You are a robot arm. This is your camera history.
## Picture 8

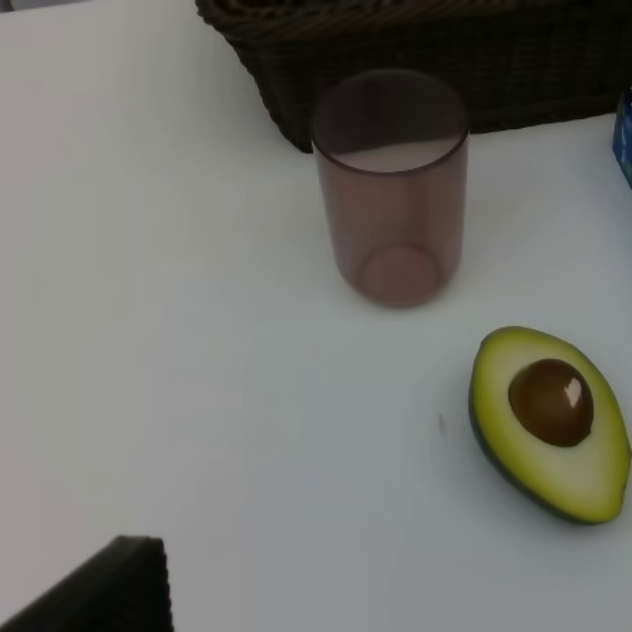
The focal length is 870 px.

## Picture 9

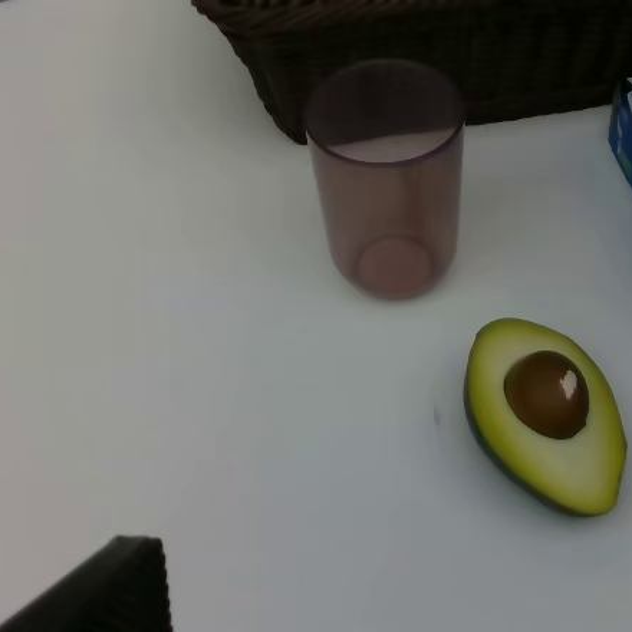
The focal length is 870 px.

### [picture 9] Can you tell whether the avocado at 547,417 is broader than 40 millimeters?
Yes

